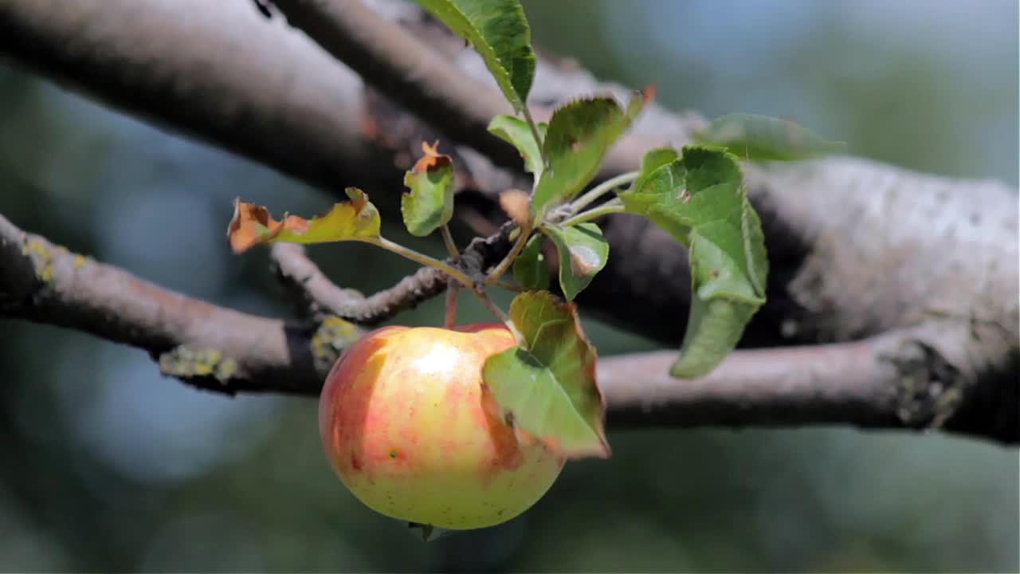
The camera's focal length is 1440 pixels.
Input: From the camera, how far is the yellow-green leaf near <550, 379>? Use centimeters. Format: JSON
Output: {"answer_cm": 35.9}
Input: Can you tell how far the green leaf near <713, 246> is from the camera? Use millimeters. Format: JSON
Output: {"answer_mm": 343}
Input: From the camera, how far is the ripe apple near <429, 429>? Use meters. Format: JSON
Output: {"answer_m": 0.380}
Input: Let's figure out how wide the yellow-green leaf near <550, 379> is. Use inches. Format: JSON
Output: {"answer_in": 1.1}
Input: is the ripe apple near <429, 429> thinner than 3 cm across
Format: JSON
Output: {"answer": false}
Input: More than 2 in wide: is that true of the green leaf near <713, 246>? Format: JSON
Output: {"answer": false}
